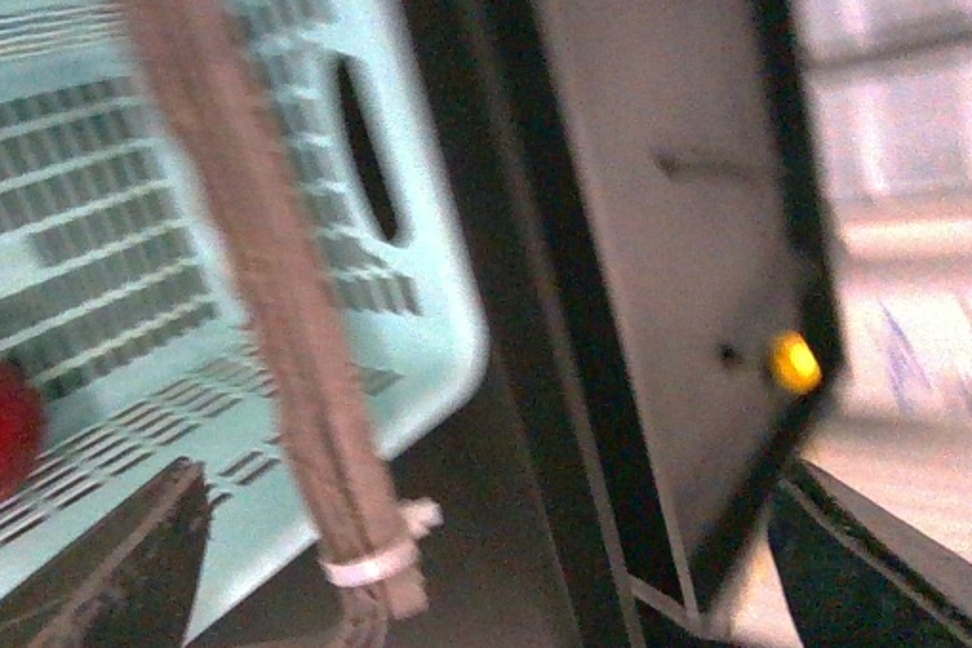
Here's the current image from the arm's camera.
how much left or right till im lined up with the basket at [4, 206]
A. left: 241mm
B. right: 241mm
Answer: A. left: 241mm
How far to go forward till I'm level with the basket?
A. 563mm
B. 325mm
Answer: B. 325mm
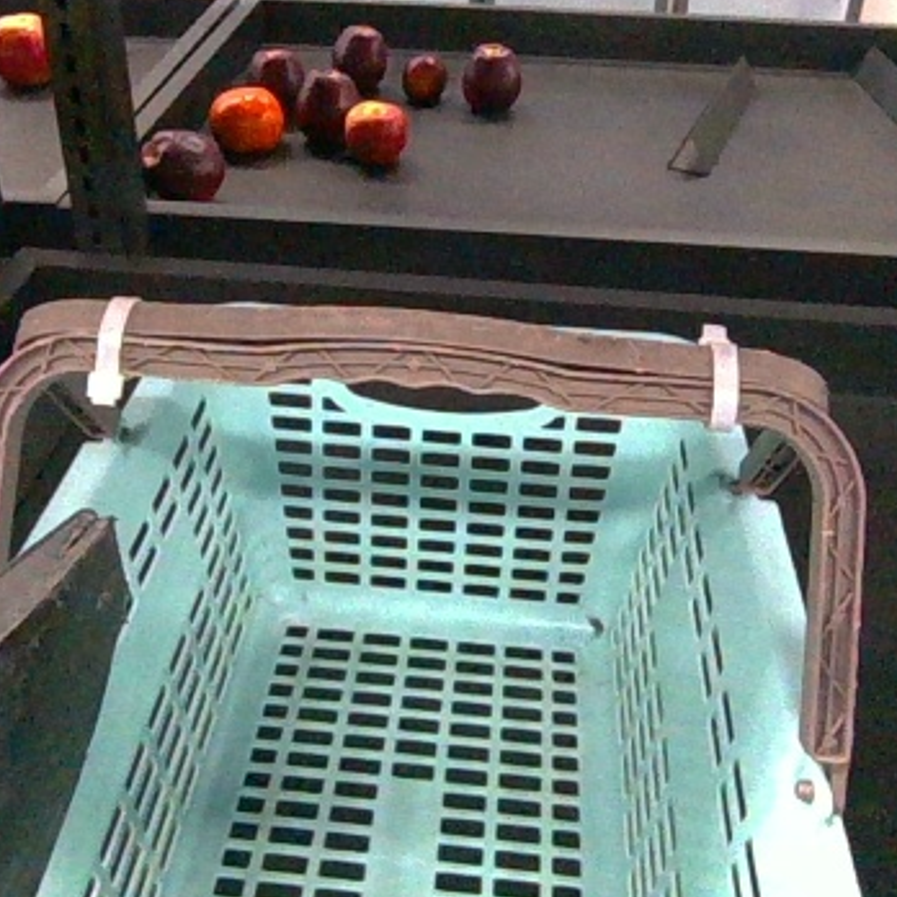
how much left or right till im lined up with the handle
A. left: 36mm
B. right: 36mm
Answer: B. right: 36mm
How far to go forward till I'm level with the handle?
A. 98mm
B. 792mm
C. 395mm
D. 197mm
Answer: D. 197mm
